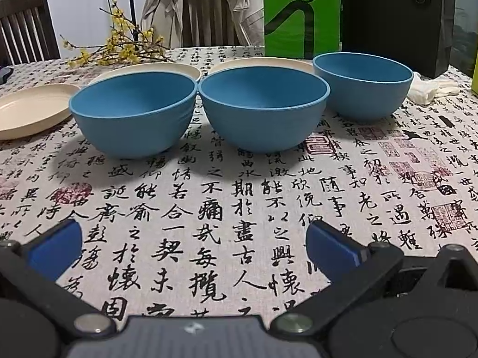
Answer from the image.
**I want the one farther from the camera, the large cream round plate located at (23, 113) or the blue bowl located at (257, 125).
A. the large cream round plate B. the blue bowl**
A.

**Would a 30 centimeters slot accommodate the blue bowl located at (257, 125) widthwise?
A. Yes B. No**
A.

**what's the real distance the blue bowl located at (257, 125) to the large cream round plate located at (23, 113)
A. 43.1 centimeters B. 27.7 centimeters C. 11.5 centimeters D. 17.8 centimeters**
A.

